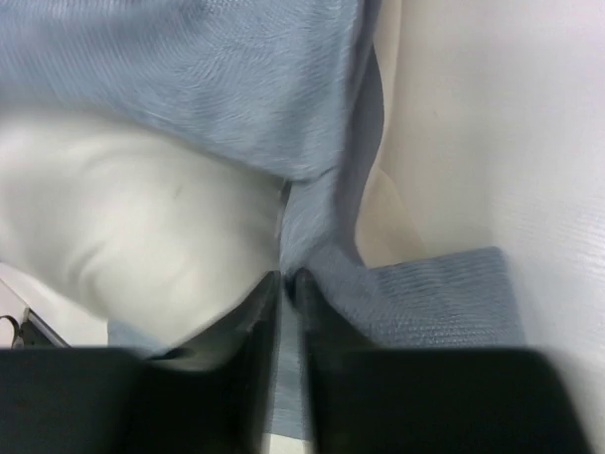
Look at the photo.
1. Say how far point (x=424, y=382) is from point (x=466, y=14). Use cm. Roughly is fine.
29 cm
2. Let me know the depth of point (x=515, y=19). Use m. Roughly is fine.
0.25 m
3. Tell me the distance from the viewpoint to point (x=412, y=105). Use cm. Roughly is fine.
27 cm
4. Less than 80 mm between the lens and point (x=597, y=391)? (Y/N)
N
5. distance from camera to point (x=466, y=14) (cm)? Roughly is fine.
26 cm
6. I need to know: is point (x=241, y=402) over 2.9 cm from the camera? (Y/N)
Y
